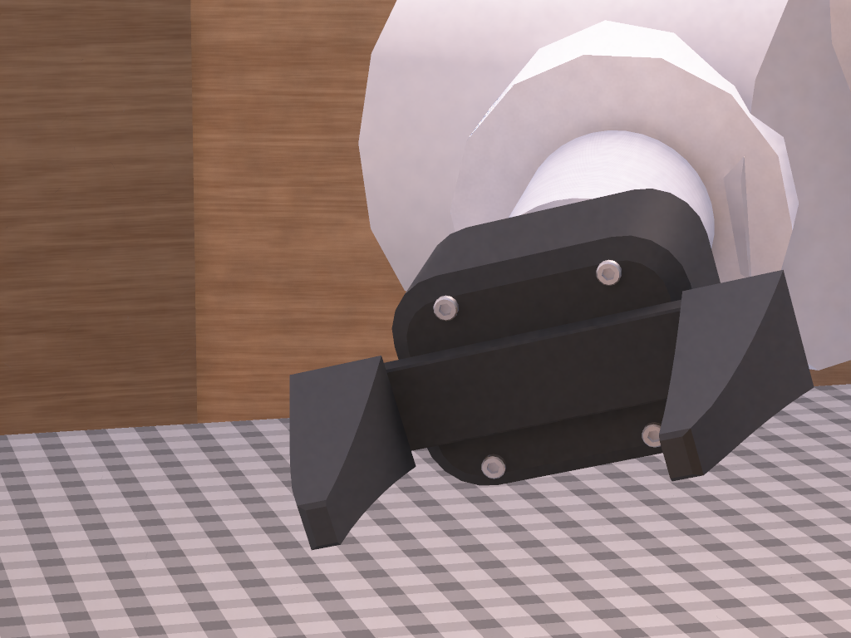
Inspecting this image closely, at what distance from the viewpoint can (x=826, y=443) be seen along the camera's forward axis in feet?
4.57

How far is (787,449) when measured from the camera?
1.38 m

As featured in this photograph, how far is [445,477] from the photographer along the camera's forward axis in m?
1.32

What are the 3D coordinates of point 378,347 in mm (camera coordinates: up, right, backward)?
(-40, -65, -3409)

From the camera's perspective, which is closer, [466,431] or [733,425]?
[733,425]

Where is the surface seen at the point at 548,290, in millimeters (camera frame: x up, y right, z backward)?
(6, 24, -489)

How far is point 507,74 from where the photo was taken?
0.62m

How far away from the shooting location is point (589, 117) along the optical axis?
58.1cm

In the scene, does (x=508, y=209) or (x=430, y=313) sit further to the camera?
(x=508, y=209)

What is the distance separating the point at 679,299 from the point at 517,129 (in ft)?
0.37

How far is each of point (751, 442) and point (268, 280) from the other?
2.04 m

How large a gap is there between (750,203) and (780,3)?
48mm

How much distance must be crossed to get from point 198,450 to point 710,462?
37.80 inches

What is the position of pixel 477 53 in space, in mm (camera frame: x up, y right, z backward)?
(67, 13, -626)

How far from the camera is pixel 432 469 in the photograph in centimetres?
133.3

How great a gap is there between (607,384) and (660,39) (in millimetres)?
133

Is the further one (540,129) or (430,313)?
(540,129)

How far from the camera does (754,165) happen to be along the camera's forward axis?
1.893 ft

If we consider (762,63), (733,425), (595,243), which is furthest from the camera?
(762,63)

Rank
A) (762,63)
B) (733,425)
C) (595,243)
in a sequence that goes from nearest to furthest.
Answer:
1. (733,425)
2. (595,243)
3. (762,63)

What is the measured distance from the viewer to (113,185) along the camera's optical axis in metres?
3.33

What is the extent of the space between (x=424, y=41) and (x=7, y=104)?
2.70 meters

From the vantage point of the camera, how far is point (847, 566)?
1.16m
